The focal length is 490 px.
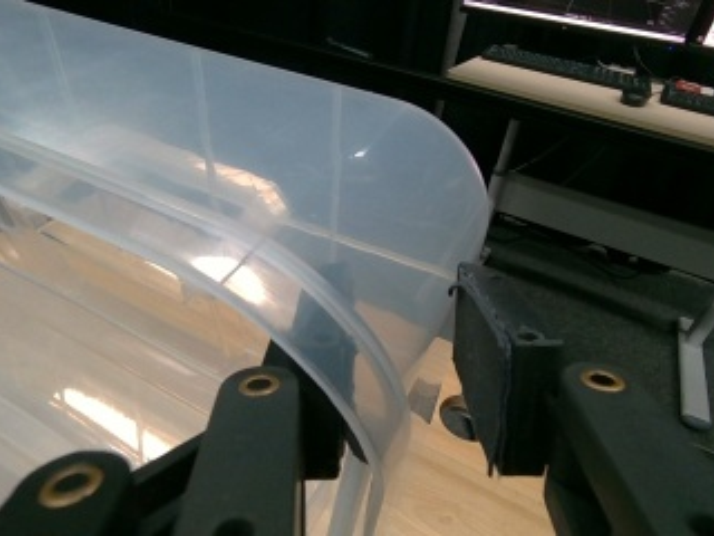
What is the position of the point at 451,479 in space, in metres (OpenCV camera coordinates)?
(0.073, 0.161, 0.368)

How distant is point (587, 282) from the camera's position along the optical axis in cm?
179.7

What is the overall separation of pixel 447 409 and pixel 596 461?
387 millimetres

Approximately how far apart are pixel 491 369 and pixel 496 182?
160.4 cm

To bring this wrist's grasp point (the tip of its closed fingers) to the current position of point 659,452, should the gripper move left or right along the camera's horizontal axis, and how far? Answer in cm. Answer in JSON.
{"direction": "right", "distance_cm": 2.5}

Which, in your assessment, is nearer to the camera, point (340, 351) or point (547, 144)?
point (340, 351)

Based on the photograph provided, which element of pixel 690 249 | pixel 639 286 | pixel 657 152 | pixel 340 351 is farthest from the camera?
pixel 639 286

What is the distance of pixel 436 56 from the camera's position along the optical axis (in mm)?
1687

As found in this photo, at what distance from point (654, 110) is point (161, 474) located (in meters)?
1.260

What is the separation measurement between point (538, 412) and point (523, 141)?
1.785 m

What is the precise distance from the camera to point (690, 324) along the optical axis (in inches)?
62.56

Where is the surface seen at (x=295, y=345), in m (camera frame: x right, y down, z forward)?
(-0.010, 0.013, 0.080)

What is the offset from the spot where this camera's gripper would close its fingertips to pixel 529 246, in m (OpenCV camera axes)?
(0.695, -0.095, 1.849)

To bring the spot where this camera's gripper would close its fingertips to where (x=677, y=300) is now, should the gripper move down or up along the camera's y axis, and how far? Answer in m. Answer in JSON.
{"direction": "down", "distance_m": 0.111}

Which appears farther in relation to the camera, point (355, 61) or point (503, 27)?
point (503, 27)

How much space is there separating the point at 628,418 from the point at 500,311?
0.027 m

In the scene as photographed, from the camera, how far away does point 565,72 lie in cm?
120.4

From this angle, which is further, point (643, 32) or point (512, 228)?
point (512, 228)

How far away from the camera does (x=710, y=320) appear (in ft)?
4.815

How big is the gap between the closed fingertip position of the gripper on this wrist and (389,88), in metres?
1.057

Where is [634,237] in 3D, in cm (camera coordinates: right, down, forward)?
(87.3, -9.5, 150.4)

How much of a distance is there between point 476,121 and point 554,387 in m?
2.012

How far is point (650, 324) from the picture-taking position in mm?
1627

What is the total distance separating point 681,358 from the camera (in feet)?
4.795

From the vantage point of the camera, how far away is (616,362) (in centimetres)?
144.6

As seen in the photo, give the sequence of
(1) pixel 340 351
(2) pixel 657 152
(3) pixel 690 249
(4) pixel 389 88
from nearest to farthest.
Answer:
1. (1) pixel 340 351
2. (2) pixel 657 152
3. (4) pixel 389 88
4. (3) pixel 690 249

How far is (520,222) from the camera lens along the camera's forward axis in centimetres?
206.5
